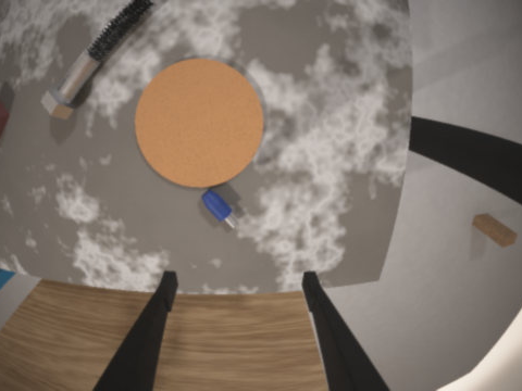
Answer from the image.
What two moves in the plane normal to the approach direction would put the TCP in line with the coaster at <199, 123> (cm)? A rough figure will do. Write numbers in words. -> Two centimetres to the left, seven centimetres up
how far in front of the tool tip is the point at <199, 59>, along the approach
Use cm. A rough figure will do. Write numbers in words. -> Six centimetres
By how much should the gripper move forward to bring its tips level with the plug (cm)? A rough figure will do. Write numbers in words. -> Five centimetres
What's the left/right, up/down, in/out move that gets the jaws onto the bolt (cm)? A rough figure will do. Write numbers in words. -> Nine centimetres to the left, twelve centimetres up, five centimetres forward
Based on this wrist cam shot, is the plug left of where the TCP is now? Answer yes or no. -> Yes
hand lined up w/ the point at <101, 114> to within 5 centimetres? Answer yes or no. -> No
